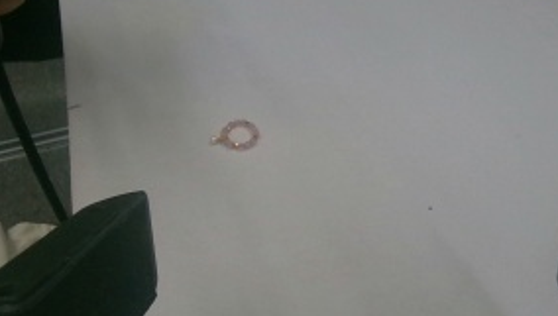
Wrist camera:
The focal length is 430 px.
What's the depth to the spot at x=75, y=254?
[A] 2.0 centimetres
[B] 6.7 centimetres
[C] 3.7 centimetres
[B]
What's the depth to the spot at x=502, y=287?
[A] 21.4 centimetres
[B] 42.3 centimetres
[A]
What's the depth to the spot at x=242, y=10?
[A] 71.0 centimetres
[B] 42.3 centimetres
[B]
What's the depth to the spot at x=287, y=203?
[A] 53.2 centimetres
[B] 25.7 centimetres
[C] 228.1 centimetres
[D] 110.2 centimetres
[B]
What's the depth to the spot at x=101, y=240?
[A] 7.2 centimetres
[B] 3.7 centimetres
[A]
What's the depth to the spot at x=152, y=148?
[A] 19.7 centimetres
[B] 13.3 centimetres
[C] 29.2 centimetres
[C]
